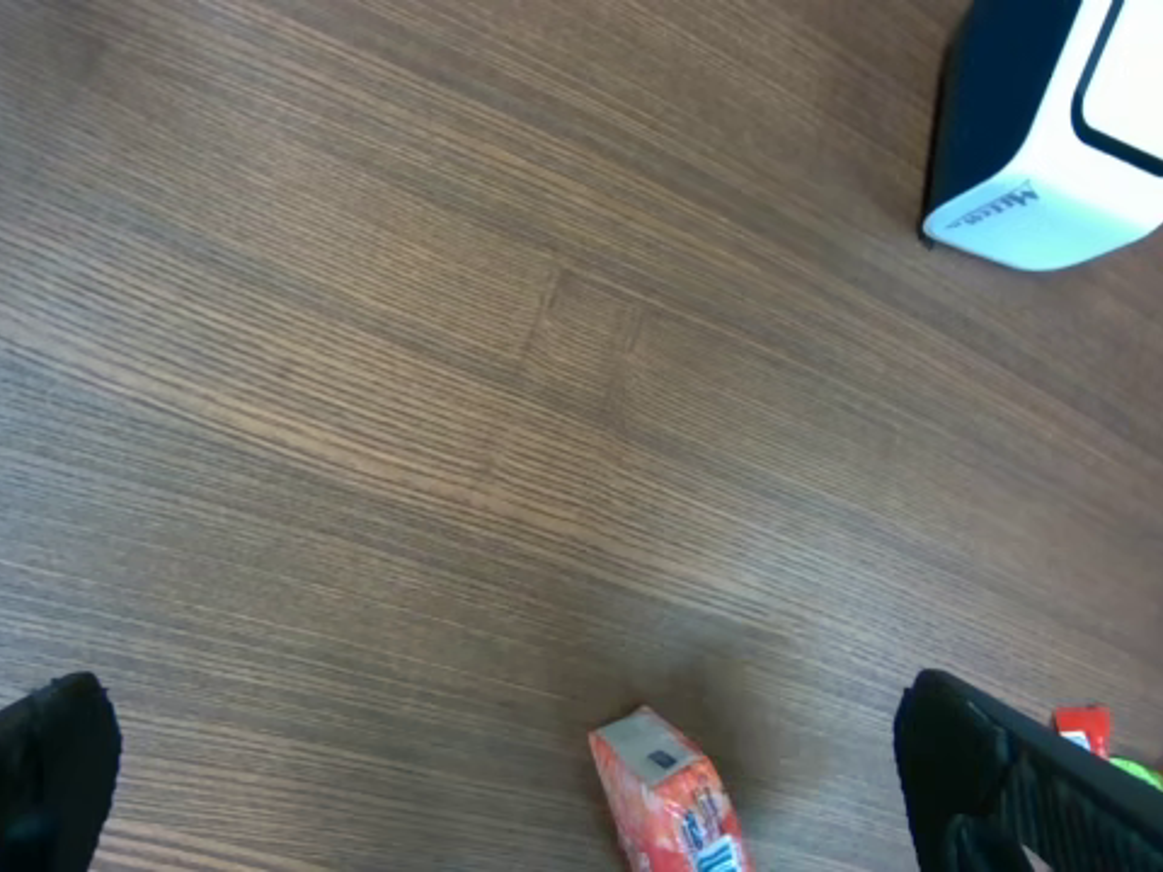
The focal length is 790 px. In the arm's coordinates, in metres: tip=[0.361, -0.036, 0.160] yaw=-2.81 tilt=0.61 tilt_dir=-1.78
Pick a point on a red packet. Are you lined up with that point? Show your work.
Red packet: pixel (679, 822)
Going straight down, the gripper lands at: (330, 568)
Error right in the picture: about 0.103 m
Error up in the picture: about -0.077 m
Picture right, in the arm's axes = (cos(yaw), sin(yaw)) = (cos(-2.81), sin(-2.81)) = (-0.946, -0.326)
Picture up, in the arm's axes = (-sin(yaw), cos(yaw)) = (0.326, -0.946)
Move = error right * picture right + error up * picture up = 0.103 * (-0.946, -0.326) + (-0.077) * (0.326, -0.946) = (-0.123, 0.039) m
Goal = tip + move = (0.361, -0.036) + (-0.123, 0.039) = (0.238, 0.003) m
Length of the move = sqrt((-0.123)^2 + 0.039^2) = 0.129 m
Lined up (within 0.02 m)? 0.129 >= 0.02, so no
